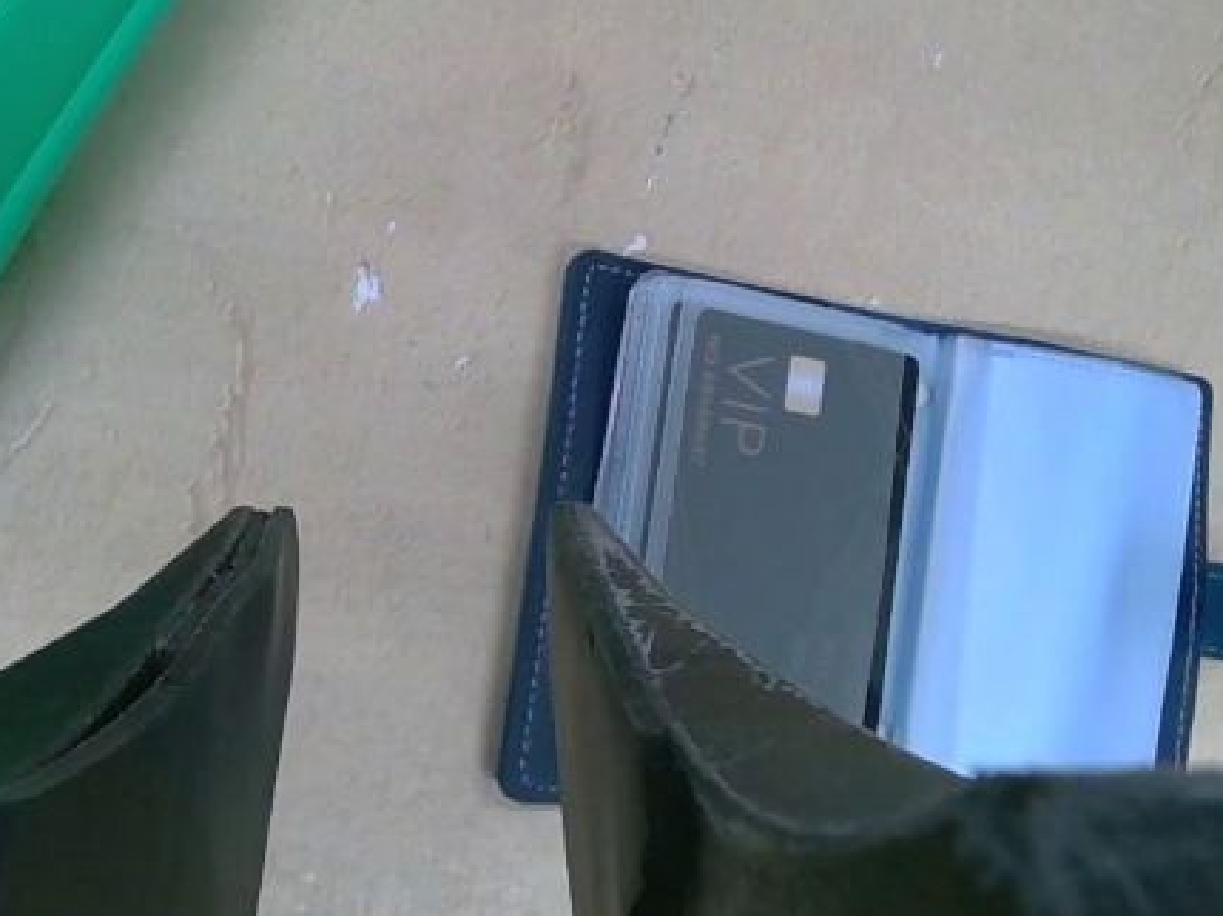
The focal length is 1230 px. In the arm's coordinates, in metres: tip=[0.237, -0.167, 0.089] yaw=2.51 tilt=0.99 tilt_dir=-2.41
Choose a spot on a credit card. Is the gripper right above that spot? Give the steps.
Credit card: pixel (794, 399)
Spot straight below the gripper: (312, 518)
Gap right in the image ≈ 0.090 m
Gap up in the image ≈ 0.023 m
Image right, in the arm's axes = (cos(yaw), sin(yaw)) = (cos(2.51), sin(2.51)) = (-0.807, 0.590)
Image up, in the arm's axes = (-sin(yaw), cos(yaw)) = (-0.590, -0.807)
Move = gap right × image right + gap up × image up = 0.090 × (-0.807, 0.590) + 0.023 × (-0.590, -0.807) = (-0.086, 0.035) m
New position = tip + move = (0.237, -0.167) + (-0.086, 0.035) = (0.151, -0.132) m
Distance to move = √((-0.086)² + 0.035²) = 0.093 m
Lined up (within 0.02 m)? 0.093 ≥ 0.02, so no
